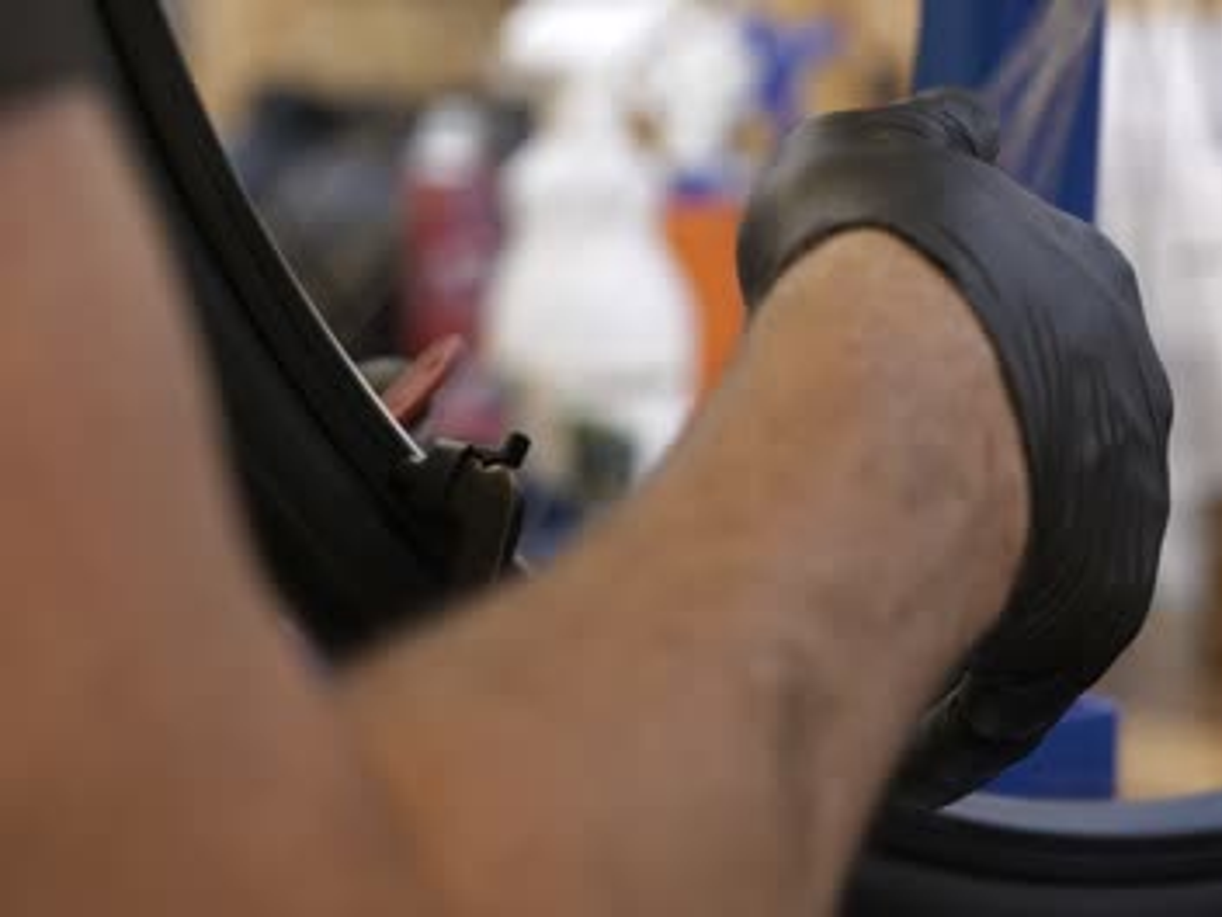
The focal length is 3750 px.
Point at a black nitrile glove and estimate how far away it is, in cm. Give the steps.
Position in the image: (1046, 383)
Opposite edges: (921, 98), (1081, 689)
Apparent size = sqrt((1081 - 921)**2 + (689 - 98)**2) = 612 px
Physical size ~ 12.4 cm
Distance = focal length * physical size / apparent size = 3750 * 12.4 / 612 = 76.0 cm
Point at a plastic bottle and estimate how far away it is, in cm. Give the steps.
Position in the image: (453, 262)
Opposite edges: (449, 98), (459, 439)
Apparent size = sqrt((459 - 449)**2 + (439 - 98)**2) = 341 px
Physical size ~ 18.3 cm
Distance = focal length * physical size / apparent size = 3750 * 18.3 / 341 = 201.2 cm
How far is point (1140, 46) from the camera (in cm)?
178.4
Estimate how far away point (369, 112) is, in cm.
225.1
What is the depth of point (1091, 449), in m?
0.757
